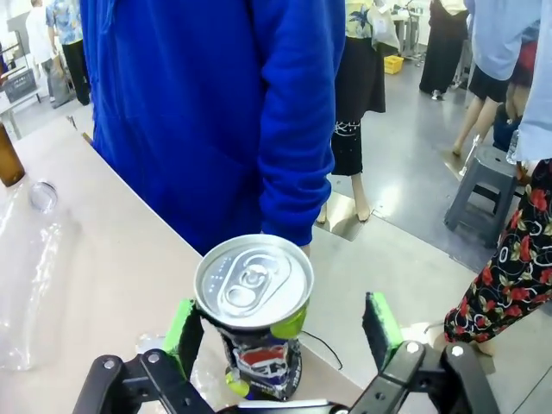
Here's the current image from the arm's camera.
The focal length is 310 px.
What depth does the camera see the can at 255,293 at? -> 5.0 in.
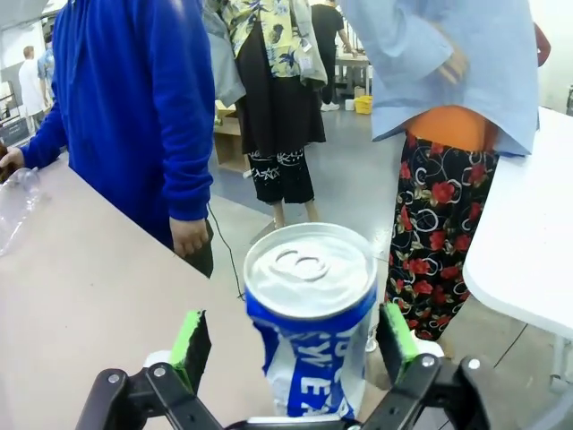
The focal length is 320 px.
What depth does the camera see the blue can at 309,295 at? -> 4.5 in.
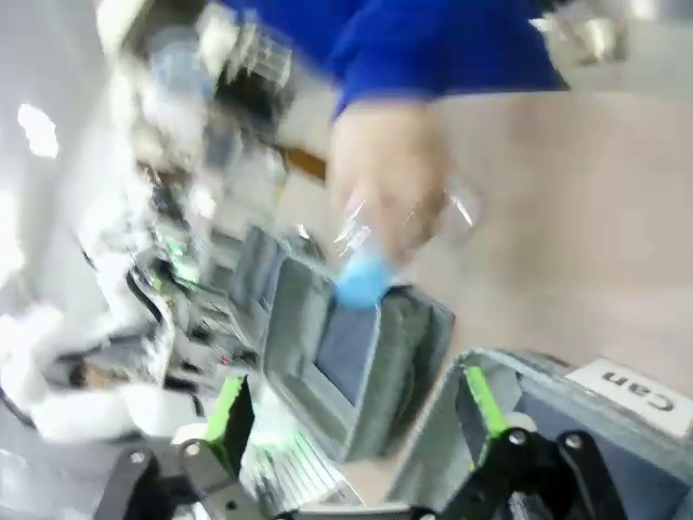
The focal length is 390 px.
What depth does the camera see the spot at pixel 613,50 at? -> 45.0 in.
